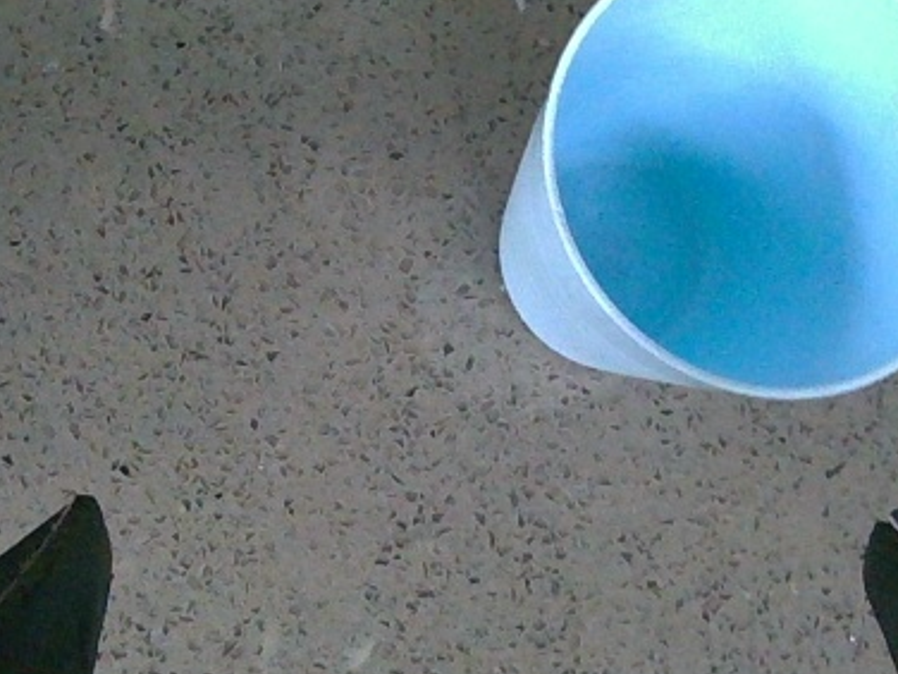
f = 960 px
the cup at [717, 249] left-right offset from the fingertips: Right 6.9 cm
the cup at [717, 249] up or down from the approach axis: Down
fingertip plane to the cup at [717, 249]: 13.2 cm
